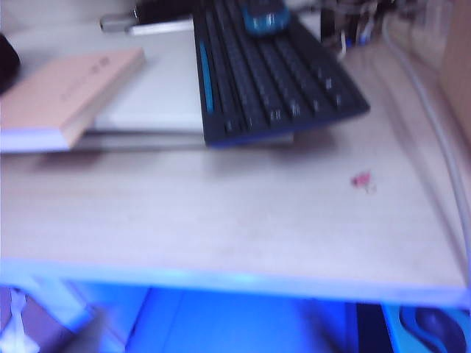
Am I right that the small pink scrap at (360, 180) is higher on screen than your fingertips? yes
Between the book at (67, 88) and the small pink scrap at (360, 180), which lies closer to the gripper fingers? the small pink scrap
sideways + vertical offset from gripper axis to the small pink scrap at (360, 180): right 12.0 cm and down 8.9 cm
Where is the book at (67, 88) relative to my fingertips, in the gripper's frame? left 21.4 cm, down 4.6 cm and forward 35.0 cm
